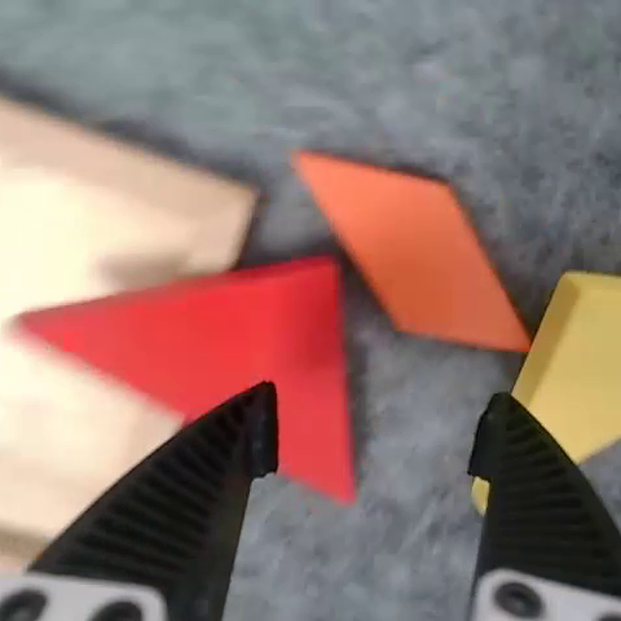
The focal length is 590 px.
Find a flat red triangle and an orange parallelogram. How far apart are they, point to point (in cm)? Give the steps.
Flat red triangle: at (223, 335), depth ≈ 13.9 cm
Orange parallelogram: at (417, 252), depth ≈ 14.2 cm
Difference in the image plane ≈ 5.1 cm
Depth difference = 14.2 − 13.9 = 0.3 cm
Total distance = √(difference in the image plane² + depth difference²) = √(5.1² + 0.3²) = 5.1 cm
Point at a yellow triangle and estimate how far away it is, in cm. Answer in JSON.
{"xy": [615, 348], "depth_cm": 14.0}
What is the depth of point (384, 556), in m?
0.18
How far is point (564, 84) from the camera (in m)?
0.14
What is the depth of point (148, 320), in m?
0.14
